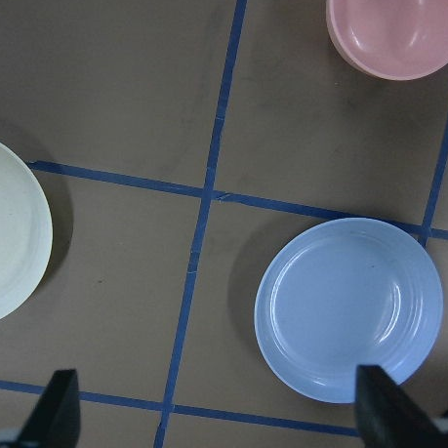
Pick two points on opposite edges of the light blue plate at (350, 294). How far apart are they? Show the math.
Real size ≈ 20.0 cm
Edge pixels: (259, 342), (437, 273)
Size in the image = √((437 - 259)² + (342 - 273)²) = 191 px
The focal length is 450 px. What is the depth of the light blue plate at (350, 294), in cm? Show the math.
Distance from the camera = focal length × real size / size in the image = 450 × 20.0 / 191 = 47.1 cm
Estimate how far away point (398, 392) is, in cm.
12.6
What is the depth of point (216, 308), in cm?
48.7
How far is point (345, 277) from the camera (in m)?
0.49
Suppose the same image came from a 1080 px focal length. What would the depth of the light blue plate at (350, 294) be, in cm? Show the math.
Distance from the camera = focal length × real size / size in the image = 1080 × 20.0 / 191 = 113.1 cm
